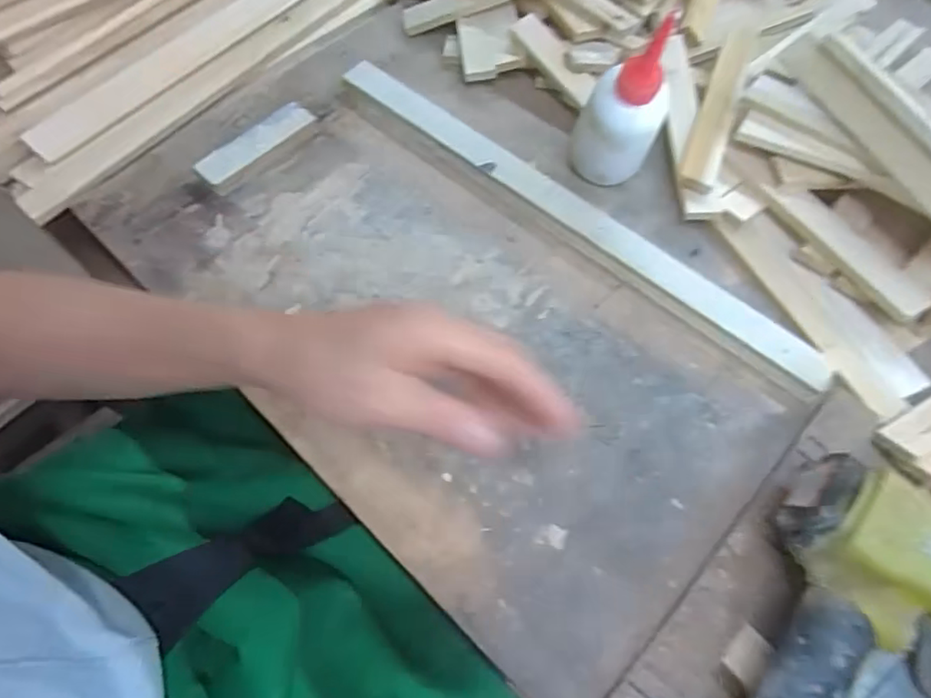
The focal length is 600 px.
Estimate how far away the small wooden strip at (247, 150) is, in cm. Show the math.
Edge pixels: (203, 180), (303, 108)
Real span ≈ 10.5 cm
Span in the image = sqrt((303 - 203)^2 + (180 - 108)^2) = 123 px
Depth = focal length * real span / span in the image = 600 * 10.5 / 123 = 51.2 cm
